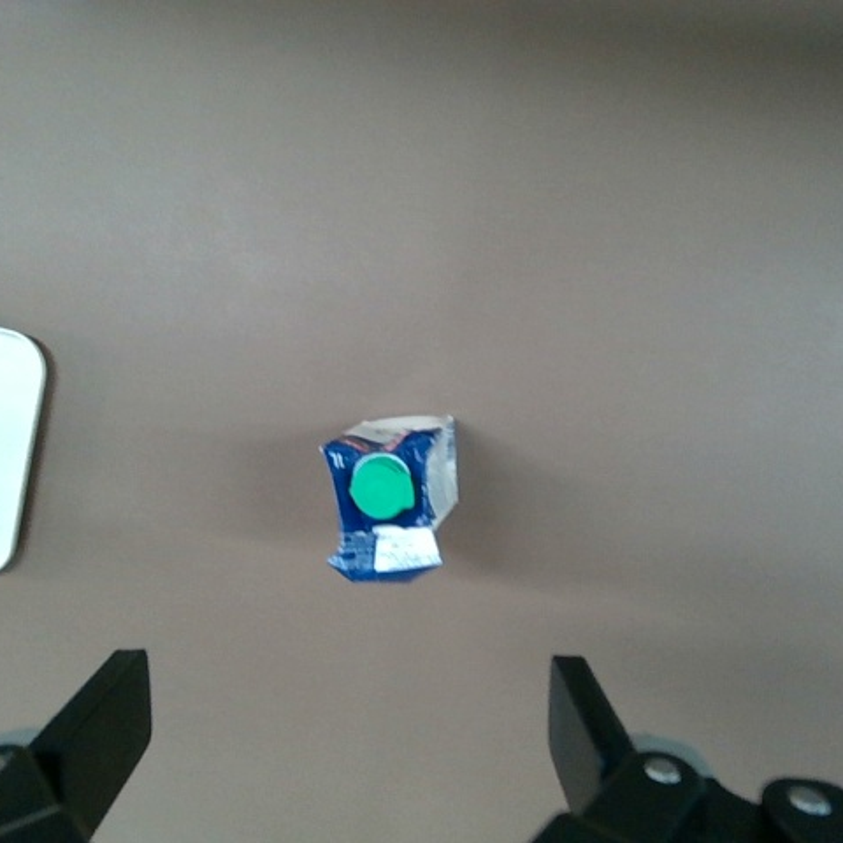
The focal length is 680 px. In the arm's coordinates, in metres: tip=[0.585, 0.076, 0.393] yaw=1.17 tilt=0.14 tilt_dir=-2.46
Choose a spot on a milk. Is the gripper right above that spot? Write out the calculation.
Milk: at (387, 497)
Where the gripper would land: (422, 517)
Error right in the picture ≈ -0.019 m
Error up in the picture ≈ 0.011 m
Picture right, in the arm's axes = (cos(yaw), sin(yaw)) = (cos(1.17), sin(1.17)) = (0.390, 0.921)
Picture up, in the arm's axes = (-sin(yaw), cos(yaw)) = (-0.921, 0.390)
Move = error right · picture right + error up · picture up = -0.019 · (0.390, 0.921) + 0.011 · (-0.921, 0.390) = (-0.018, -0.013) m
Goal = tip + move = (0.585, 0.076) + (-0.018, -0.013) = (0.567, 0.063) m
Distance to move = √((-0.018)² + (-0.013)²) = 0.022 m
Lined up (within 0.02 m)? 0.022 ≥ 0.02, so no
